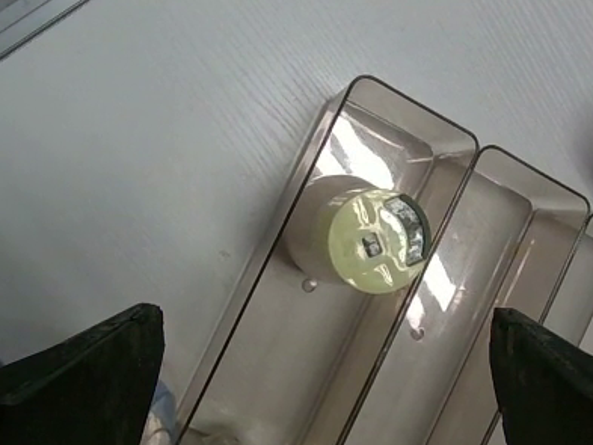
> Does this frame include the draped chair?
No
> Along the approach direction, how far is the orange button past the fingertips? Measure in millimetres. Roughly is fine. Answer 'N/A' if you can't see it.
N/A
